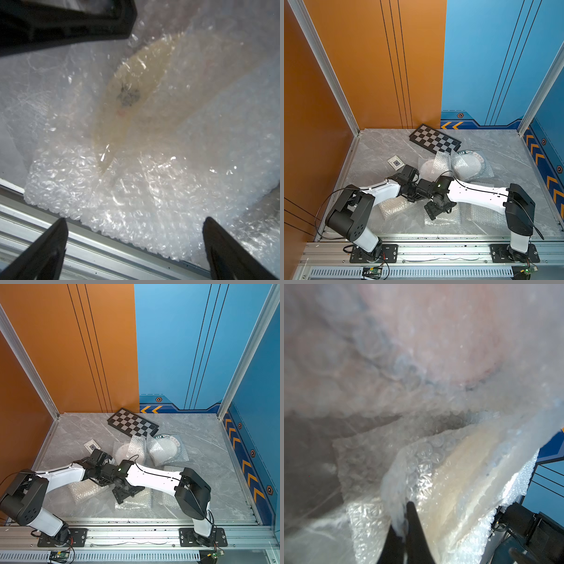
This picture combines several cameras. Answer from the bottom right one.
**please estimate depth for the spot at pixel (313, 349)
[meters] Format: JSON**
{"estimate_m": 0.055}

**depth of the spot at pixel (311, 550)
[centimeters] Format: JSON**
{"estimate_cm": 8.4}

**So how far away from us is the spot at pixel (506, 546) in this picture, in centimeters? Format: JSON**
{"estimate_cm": 71.0}

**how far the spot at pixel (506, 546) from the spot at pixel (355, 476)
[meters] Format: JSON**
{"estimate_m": 0.859}

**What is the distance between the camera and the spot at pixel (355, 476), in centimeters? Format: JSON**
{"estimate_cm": 8.9}

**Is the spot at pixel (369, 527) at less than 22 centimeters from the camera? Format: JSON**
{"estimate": true}

